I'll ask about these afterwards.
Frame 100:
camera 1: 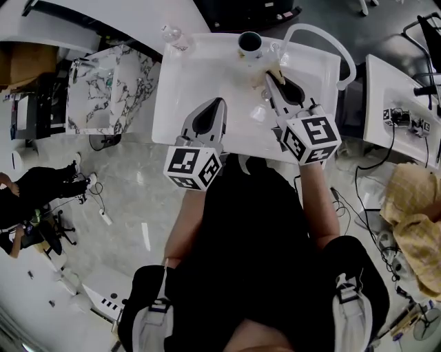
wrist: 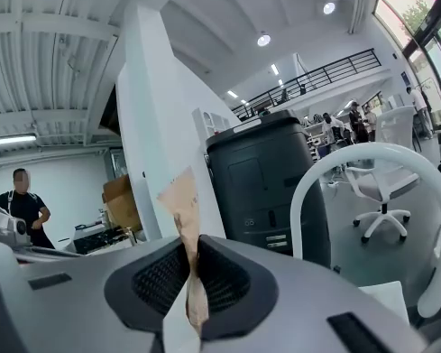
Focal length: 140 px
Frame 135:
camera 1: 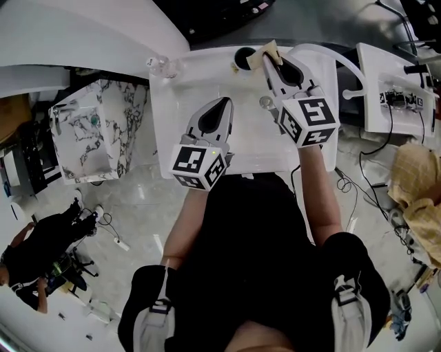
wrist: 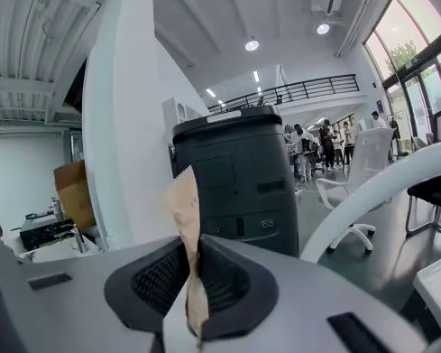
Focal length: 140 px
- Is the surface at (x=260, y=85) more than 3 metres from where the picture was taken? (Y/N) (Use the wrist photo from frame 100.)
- Y
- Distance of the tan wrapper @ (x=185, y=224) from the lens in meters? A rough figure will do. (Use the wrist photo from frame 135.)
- 0.1 metres
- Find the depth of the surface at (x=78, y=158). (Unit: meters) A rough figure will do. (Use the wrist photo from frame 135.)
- 1.3 metres
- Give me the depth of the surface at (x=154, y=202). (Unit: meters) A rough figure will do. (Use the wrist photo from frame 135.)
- 0.4 metres
